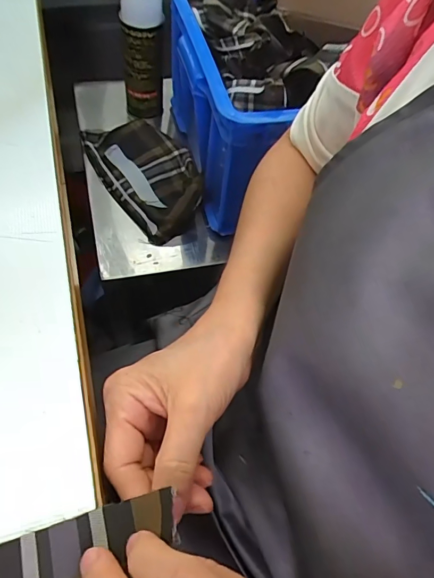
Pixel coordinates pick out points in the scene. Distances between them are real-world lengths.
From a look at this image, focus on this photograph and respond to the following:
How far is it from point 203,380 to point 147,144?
542 mm

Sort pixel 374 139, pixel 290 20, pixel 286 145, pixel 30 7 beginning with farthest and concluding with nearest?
pixel 290 20 > pixel 30 7 > pixel 286 145 > pixel 374 139

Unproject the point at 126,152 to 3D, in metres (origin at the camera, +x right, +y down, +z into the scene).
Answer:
(-0.143, -0.216, 0.658)

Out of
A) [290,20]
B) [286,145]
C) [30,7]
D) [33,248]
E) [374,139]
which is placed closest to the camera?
[374,139]

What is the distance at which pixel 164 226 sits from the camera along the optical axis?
588 mm

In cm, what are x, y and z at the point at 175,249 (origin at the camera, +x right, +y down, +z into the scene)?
(-5.9, -5.6, 59.1)

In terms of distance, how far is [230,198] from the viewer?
0.57 metres

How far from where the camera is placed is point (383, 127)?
0.631 ft

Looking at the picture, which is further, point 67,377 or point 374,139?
point 67,377

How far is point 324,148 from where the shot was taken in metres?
0.30

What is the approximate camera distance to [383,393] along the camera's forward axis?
6.77 inches

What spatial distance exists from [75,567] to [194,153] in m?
0.71

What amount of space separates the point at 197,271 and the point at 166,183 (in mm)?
153

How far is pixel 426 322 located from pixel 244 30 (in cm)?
47.9

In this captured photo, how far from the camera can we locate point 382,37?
22.4 centimetres

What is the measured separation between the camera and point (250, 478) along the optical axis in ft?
0.88

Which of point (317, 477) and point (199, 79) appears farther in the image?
point (199, 79)

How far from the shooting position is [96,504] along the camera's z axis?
0.18m

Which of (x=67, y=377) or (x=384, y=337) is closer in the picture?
(x=384, y=337)

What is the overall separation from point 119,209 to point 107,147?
124mm

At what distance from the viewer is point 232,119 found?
44.3cm

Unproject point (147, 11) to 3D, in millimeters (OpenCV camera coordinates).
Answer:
(-102, -407, 610)

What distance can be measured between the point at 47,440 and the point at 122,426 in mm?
36
